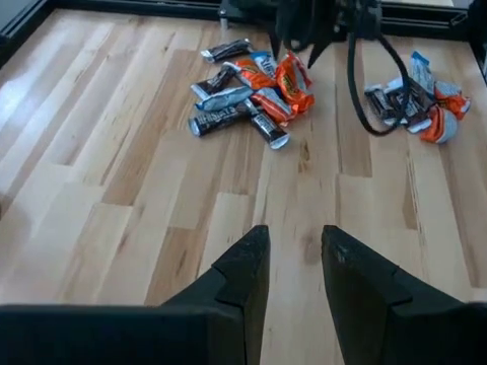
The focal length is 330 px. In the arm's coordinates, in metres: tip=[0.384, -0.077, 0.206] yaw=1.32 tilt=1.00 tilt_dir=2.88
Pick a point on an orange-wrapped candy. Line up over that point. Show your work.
Orange-wrapped candy: pixel (292, 79)
Spot straight below the gripper: (277, 359)
Offset right in the picture ≈ 0.025 m
Offset up in the picture ≈ 0.339 m
Picture right, in the arm's axes = (cos(yaw), sin(yaw)) = (cos(1.32), sin(1.32)) = (0.248, 0.969)
Picture up, in the arm's axes = (-sin(yaw), cos(yaw)) = (-0.969, 0.248)
Move = offset right × picture right + offset up × picture up = 0.025 × (0.248, 0.969) + 0.339 × (-0.969, 0.248) = (-0.322, 0.108) m
Goal = tip + move = (0.384, -0.077) + (-0.322, 0.108) = (0.062, 0.031) m
Length of the move = √((-0.322)² + 0.108²) = 0.340 m
Lined up before the move (within 0.02 m)? 0.340 ≥ 0.02, so no
